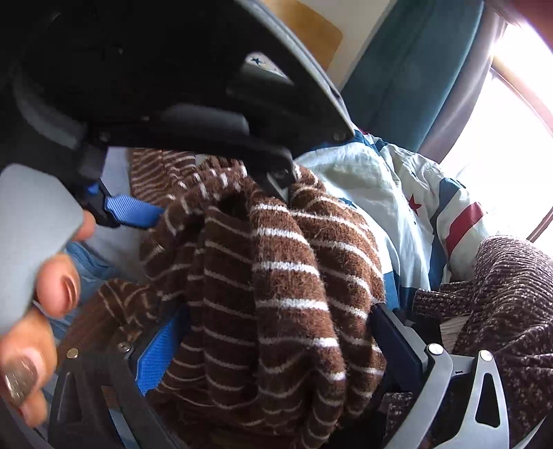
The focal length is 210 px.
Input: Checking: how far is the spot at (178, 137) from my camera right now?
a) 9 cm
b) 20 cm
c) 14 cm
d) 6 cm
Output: d) 6 cm
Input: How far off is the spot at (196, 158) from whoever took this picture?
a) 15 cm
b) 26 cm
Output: b) 26 cm
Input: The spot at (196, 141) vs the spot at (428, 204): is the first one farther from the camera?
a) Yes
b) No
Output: b) No
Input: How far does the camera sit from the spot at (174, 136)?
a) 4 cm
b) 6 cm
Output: b) 6 cm
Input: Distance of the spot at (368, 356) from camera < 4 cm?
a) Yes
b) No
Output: b) No
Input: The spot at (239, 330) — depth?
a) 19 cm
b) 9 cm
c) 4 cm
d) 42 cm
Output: b) 9 cm
